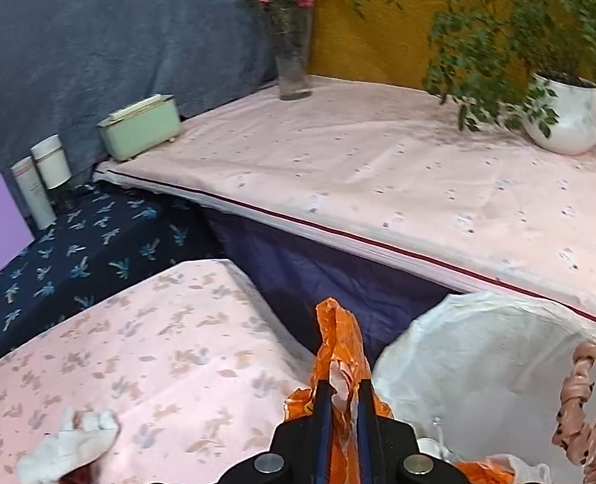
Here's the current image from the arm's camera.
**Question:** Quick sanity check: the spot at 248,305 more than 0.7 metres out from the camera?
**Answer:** no

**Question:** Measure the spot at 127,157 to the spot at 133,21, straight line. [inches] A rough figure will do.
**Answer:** 16 inches

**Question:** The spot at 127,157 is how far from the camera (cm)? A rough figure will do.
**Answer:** 85 centimetres

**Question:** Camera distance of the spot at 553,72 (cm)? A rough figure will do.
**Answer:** 55 centimetres

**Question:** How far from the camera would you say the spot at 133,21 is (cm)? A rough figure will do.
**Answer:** 84 centimetres

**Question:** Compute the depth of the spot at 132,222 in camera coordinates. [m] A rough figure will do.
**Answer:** 0.73 metres

